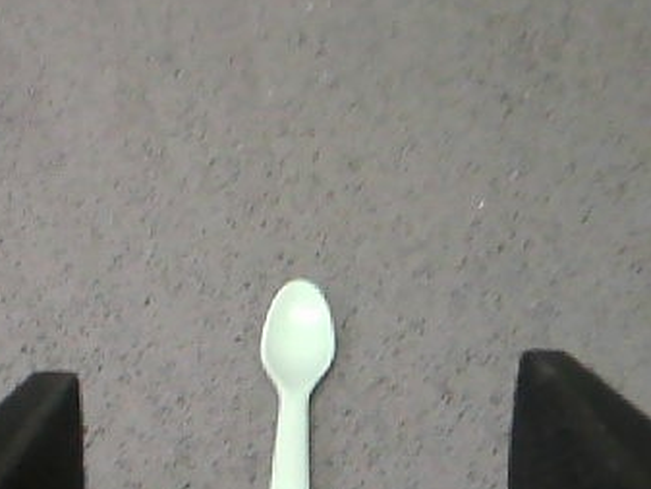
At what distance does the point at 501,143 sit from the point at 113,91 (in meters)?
0.22

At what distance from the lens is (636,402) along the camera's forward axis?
1.371ft

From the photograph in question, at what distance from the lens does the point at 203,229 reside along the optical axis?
0.48m

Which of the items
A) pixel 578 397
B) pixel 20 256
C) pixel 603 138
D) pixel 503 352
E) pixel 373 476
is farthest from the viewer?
pixel 603 138

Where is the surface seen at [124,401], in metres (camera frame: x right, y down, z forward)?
(-0.088, 0.069, 0.426)

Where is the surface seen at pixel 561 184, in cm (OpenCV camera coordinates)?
(11.8, -3.0, 48.8)

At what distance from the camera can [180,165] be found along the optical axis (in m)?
0.50

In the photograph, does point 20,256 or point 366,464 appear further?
point 20,256

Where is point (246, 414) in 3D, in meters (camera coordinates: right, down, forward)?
(-0.034, 0.073, 0.420)

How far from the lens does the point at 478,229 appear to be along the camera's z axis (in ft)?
1.55

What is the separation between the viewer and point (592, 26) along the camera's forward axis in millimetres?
556

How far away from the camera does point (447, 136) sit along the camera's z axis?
1.671ft

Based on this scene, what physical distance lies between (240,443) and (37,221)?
0.532 ft

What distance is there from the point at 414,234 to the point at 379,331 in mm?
57

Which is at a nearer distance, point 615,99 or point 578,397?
point 578,397

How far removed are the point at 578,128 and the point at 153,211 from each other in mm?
226

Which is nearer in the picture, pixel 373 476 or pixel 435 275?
pixel 373 476

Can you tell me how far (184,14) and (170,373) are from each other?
243mm

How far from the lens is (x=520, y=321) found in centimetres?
44.2

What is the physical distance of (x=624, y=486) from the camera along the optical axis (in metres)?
0.09

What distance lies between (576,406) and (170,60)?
18.68 inches

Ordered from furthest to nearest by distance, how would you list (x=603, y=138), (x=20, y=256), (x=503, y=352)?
(x=603, y=138) → (x=20, y=256) → (x=503, y=352)

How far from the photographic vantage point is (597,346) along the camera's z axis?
0.43 metres
